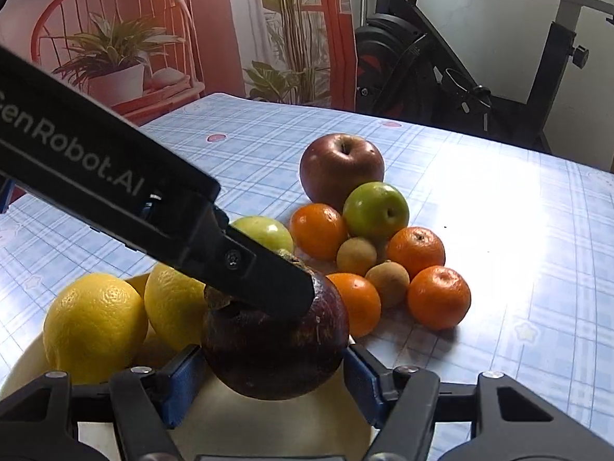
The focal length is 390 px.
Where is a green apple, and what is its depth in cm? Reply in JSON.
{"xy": [374, 208], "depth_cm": 24.5}
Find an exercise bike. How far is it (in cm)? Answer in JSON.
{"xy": [412, 76], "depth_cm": 104.8}
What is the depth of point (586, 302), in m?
0.193
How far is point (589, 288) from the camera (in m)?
0.201
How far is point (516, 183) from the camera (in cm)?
31.7
